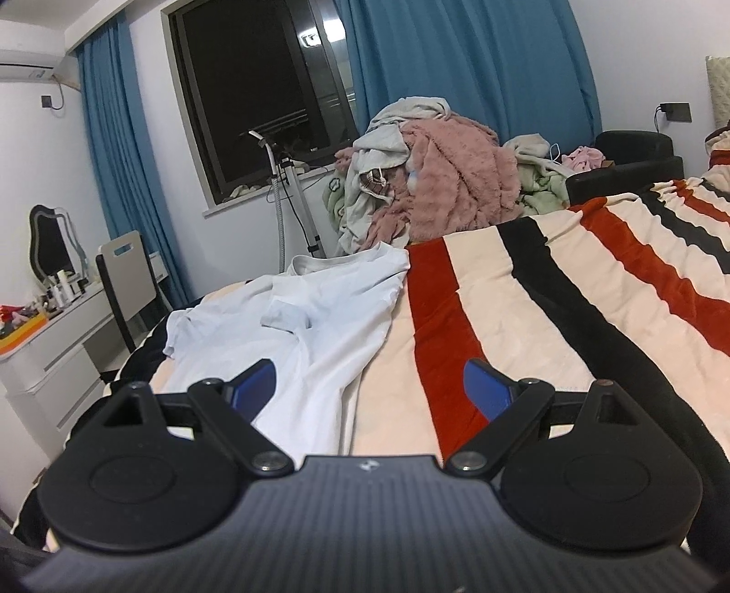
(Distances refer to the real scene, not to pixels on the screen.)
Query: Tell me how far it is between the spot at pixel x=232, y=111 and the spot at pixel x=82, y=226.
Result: That's roughly 3.9 ft.
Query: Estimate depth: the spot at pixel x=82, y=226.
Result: Maybe 4.9 ft.
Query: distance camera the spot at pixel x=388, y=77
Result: Somewhere near 4.9 ft.
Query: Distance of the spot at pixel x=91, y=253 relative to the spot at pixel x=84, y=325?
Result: About 2.6 ft apart.
